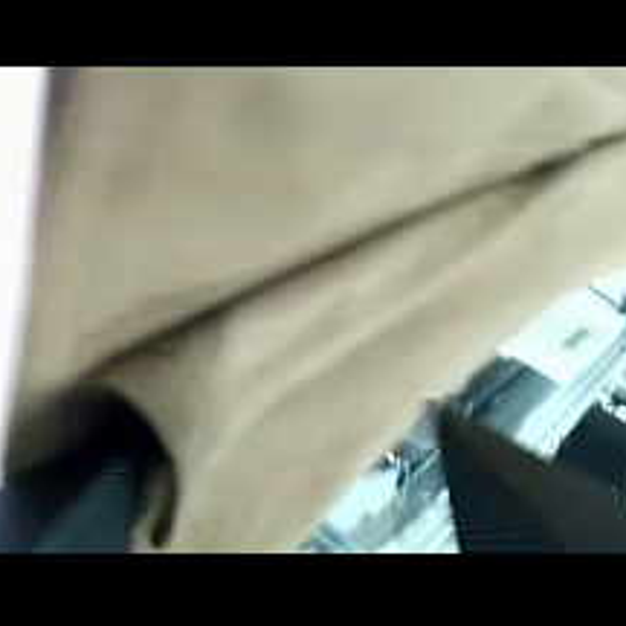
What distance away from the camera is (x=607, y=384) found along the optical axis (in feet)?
2.768

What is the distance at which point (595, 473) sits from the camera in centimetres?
76.1

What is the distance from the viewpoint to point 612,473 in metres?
0.752

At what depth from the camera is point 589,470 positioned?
76.5 cm

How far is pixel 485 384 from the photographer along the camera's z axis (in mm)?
565

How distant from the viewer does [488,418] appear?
1.945ft

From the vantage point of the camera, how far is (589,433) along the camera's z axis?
30.54 inches
